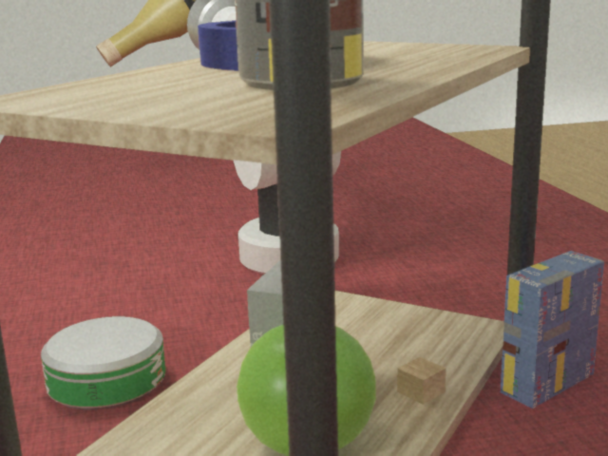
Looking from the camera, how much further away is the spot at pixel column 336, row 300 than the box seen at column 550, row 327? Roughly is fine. The spot at pixel column 336, row 300 is farther by 17 centimeters.
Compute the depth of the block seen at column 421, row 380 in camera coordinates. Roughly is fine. Close to 52 centimeters.
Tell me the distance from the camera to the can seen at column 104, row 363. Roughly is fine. The depth is 55 centimeters.
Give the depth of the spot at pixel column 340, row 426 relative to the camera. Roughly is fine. It's 45 centimeters away.
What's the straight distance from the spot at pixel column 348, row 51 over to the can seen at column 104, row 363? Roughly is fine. ~28 centimeters
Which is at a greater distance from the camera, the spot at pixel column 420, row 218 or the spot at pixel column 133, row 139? The spot at pixel column 420, row 218 is the more distant one.
